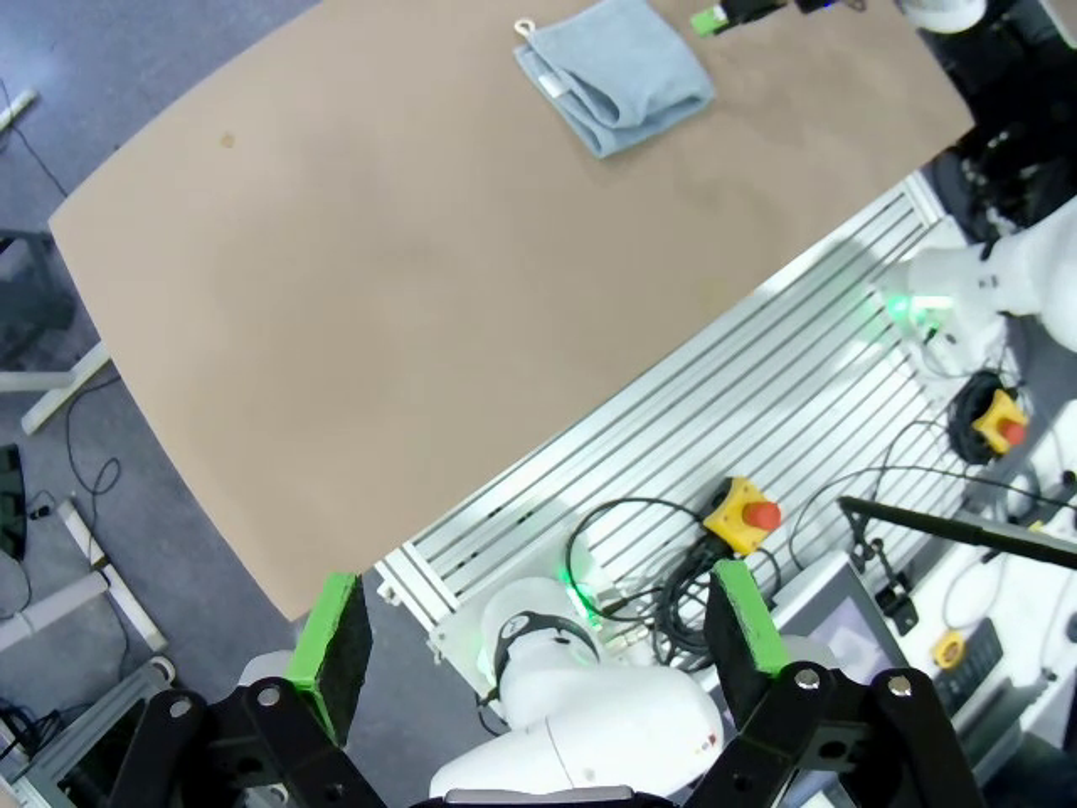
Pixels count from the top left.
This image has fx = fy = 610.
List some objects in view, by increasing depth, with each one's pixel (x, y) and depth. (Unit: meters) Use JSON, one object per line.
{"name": "blue cloth", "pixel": [616, 71], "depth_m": 0.638}
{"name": "computer monitor", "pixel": [830, 605], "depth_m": 0.788}

